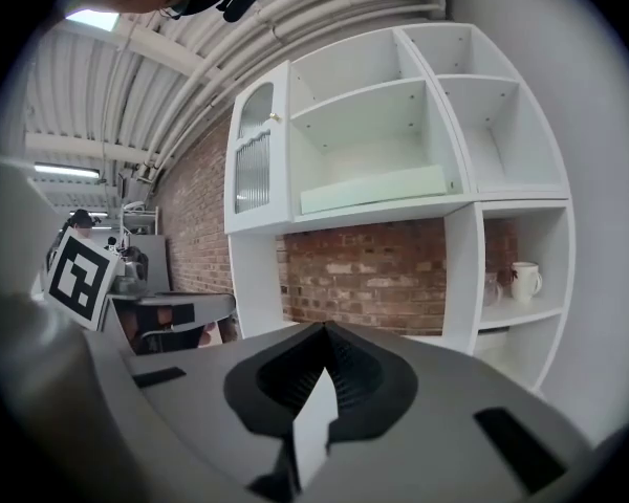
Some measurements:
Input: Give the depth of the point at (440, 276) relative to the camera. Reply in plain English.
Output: It's about 50.0 cm away.
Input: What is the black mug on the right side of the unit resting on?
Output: The mug is white, not black; it rests on a shelf.
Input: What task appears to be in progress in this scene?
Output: Possibly handling items at a shelving unit
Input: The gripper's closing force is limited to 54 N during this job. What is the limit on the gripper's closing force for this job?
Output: The gripper's closing force is limited to 54 N.
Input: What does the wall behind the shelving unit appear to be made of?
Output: Reddish-brown bricks
